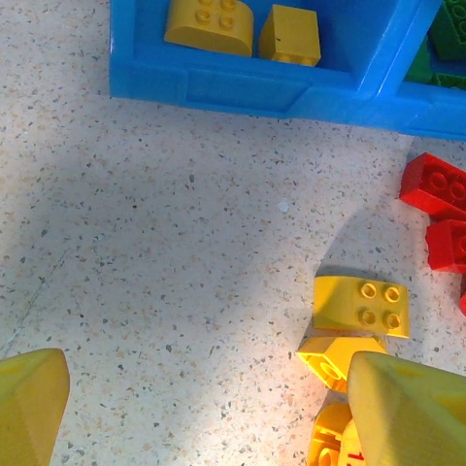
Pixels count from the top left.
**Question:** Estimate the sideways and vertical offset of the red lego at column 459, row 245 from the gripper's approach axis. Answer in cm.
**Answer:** 16.5 cm right / 4.6 cm down.

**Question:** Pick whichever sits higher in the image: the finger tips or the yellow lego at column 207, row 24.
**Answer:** The yellow lego at column 207, row 24.

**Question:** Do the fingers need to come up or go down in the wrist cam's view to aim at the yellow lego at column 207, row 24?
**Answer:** Up.

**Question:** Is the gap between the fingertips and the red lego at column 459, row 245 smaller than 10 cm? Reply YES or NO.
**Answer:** NO.

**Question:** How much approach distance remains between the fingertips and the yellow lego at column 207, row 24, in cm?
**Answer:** About 21.8 cm.

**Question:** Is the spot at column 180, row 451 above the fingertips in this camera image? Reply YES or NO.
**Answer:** NO.

